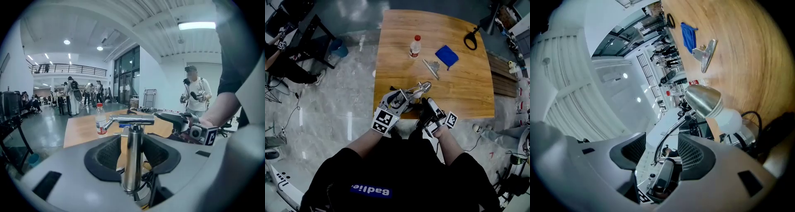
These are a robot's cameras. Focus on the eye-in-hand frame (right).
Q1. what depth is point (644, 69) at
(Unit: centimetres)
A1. 580.0 centimetres

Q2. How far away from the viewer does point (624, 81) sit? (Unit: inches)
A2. 203.6 inches

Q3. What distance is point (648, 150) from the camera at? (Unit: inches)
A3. 106.6 inches

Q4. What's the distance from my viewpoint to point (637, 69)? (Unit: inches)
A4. 231.9 inches

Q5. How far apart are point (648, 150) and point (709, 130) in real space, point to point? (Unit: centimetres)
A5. 284.1 centimetres

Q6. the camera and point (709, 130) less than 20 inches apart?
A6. nope

